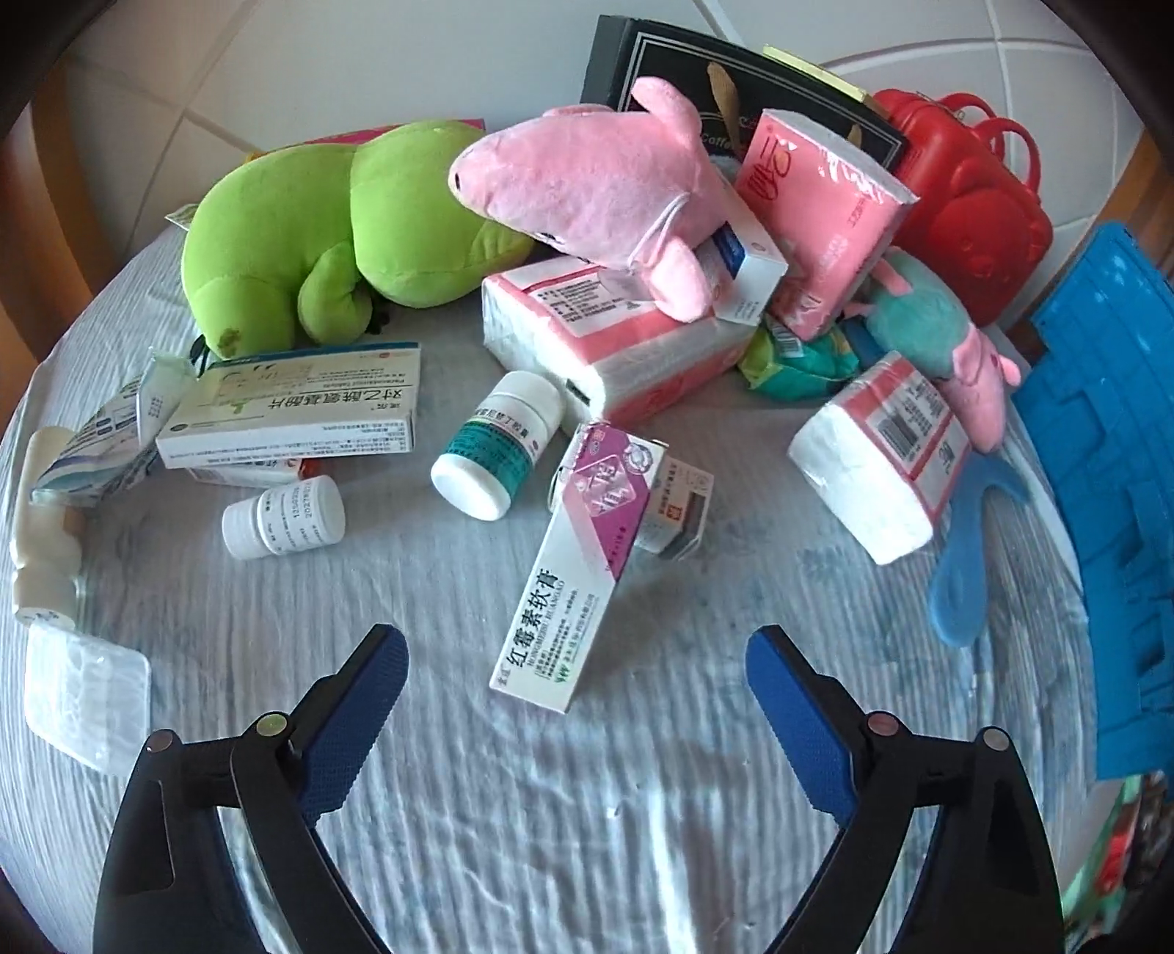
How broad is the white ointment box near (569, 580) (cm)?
Approximately 2.8 centimeters.
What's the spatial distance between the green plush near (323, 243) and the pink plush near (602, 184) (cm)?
Close to 13.7 centimeters.
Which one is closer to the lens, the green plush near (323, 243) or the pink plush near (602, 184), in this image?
The nearer one is the pink plush.
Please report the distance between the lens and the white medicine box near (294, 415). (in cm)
Its depth is about 15.2 centimeters.
